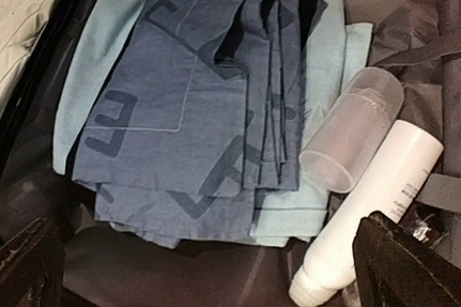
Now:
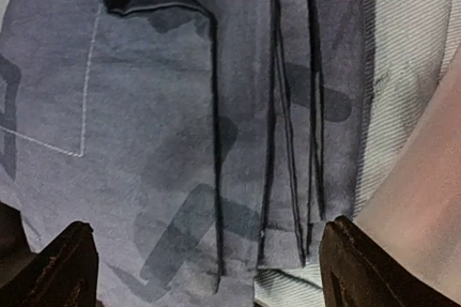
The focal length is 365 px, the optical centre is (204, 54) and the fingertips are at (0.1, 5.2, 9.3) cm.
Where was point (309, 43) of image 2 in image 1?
[280, 87]
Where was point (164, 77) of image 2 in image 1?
[226, 94]
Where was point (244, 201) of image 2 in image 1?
[254, 145]
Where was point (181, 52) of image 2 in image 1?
[234, 85]
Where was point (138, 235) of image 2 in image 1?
[204, 164]
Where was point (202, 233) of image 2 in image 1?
[236, 159]
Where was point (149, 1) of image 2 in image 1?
[226, 64]
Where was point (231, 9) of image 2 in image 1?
[254, 72]
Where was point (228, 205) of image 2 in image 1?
[248, 146]
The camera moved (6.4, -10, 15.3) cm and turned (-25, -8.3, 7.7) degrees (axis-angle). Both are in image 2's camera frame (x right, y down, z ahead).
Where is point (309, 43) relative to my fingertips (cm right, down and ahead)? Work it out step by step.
Match in image 1: (280, 87)
Lens distortion: small
With the camera's turn undone = (280, 87) rotated by (25, 8.3, -7.7) degrees = (338, -96)
Parallax in y = -96 − 43 = -139 px
Pixels from centre = -96 − 54 = -150 px
Depth = (focal length × move down − pixels from centre × move ahead) ÷ parallax = (365 × (-10) − (-150) × 15.3) ÷ (-139) = (-3650 − (-2295)) ÷ (-139) = -1355 ÷ (-139) = 9.7 cm
Right of the camera = (x − centre x) × depth ÷ focal length = (309 − 204) × 9.7 ÷ 365 = 2.8 cm
Down from the camera = (y − centre y) × depth ÷ focal length = (43 − 54) × 9.7 ÷ 365 = -0.3 cm
Offset = (right, down, depth) − fingertips = (2.8, -0.3, 9.7) − (0.1, 5.2, 9.3) = (2.7, -5.5, 0.4) cm
Would the fingertips close on that exact spot? no
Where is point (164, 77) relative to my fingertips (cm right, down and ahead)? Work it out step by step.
Match in image 1: (226, 94)
Lens distortion: small
With the camera's turn undone = (226, 94) rotated by (25, 8.3, -7.7) degrees = (277, -78)
Parallax in y = -78 − 77 = -155 px
Pixels from centre = -78 − 54 = -132 px
Depth = (focal length × move down − pixels from centre × move ahead) ÷ parallax = (365 × (-10) − (-132) × 15.3) ÷ (-155) = (-3650 − (-2019.6)) ÷ (-155) = -1630.4 ÷ (-155) = 10.5 cm
Right of the camera = (x − centre x) × depth ÷ focal length = (164 − 204) × 10.5 ÷ 365 = -1.2 cm
Down from the camera = (y − centre y) × depth ÷ focal length = (77 − 54) × 10.5 ÷ 365 = 0.7 cm
Offset = (right, down, depth) − fingertips = (-1.2, 0.7, 10.5) − (0.1, 5.2, 9.3) = (-1.3, -4.5, 1.2) cm
Would the fingertips close on that exact spot? no
